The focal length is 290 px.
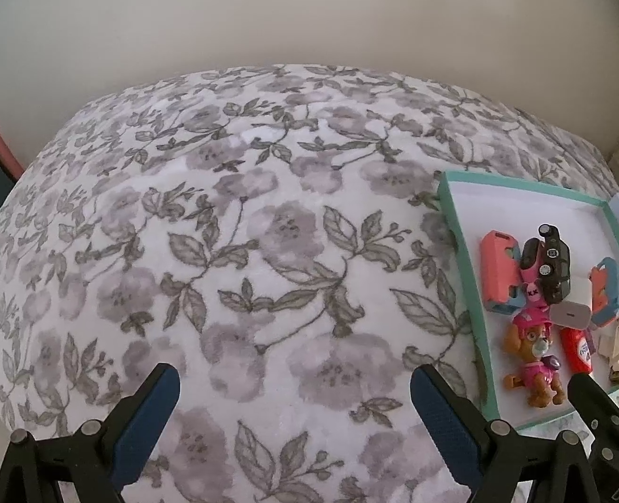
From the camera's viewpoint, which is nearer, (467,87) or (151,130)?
(151,130)

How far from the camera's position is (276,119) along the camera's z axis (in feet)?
1.167

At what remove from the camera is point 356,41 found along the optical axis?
428mm

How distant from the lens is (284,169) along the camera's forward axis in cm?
30.1

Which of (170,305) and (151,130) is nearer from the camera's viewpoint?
(170,305)

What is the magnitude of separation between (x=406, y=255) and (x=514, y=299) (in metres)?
0.101

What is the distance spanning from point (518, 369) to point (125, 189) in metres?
0.454

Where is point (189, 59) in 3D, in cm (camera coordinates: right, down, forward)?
(-24.8, -42.8, 49.3)

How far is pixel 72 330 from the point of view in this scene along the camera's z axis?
213 mm

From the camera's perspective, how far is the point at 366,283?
8.92 inches

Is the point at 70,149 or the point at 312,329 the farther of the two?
the point at 70,149

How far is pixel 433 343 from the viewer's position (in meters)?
0.198

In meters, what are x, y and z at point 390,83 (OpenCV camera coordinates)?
(0.133, -0.276, 0.405)

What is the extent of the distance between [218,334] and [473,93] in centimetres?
54.4

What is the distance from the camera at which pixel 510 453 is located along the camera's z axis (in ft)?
0.159

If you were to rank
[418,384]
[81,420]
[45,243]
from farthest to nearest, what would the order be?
[45,243] → [81,420] → [418,384]

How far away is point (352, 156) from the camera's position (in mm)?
306

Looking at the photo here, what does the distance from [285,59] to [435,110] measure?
30.7 centimetres

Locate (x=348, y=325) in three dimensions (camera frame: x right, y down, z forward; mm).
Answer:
(30, 55, 209)

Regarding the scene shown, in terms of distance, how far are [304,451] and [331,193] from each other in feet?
0.738

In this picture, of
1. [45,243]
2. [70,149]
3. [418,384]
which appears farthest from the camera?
[70,149]

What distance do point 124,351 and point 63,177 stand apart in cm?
39.0

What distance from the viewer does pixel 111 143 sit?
389 millimetres
